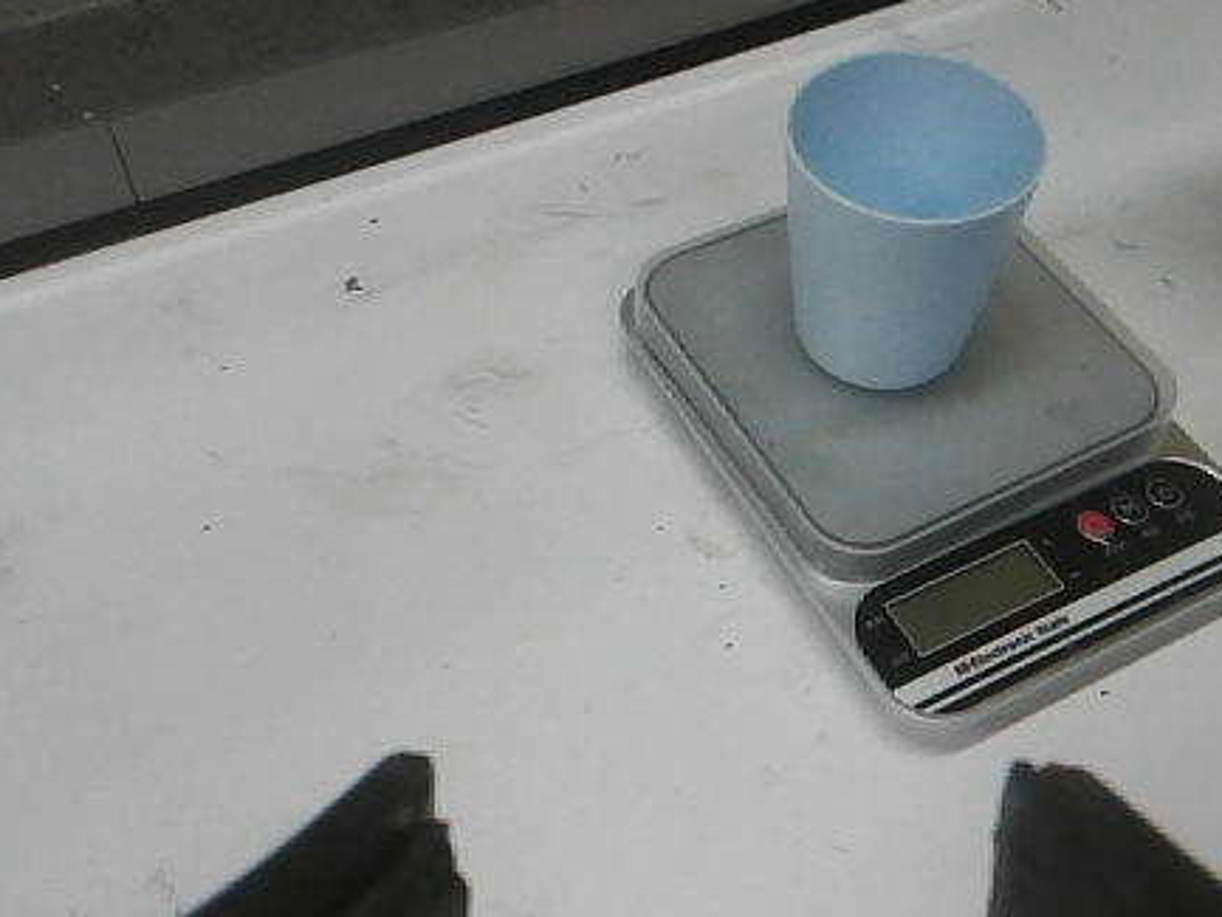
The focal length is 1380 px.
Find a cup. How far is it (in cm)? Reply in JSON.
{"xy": [912, 221], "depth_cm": 37.4}
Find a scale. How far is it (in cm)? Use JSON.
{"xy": [941, 433], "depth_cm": 44.0}
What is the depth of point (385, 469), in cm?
46.8
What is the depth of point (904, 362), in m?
0.434
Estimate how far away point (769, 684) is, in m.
0.425
